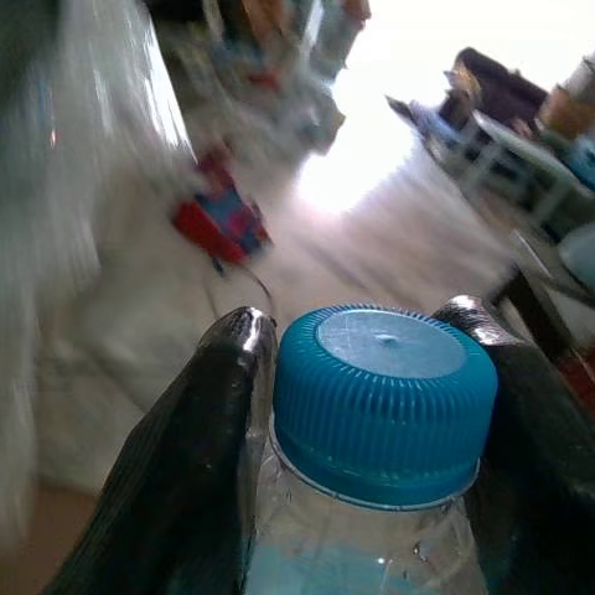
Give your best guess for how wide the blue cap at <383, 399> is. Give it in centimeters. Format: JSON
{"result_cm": 2.8}
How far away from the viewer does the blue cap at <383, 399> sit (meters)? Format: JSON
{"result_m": 0.061}
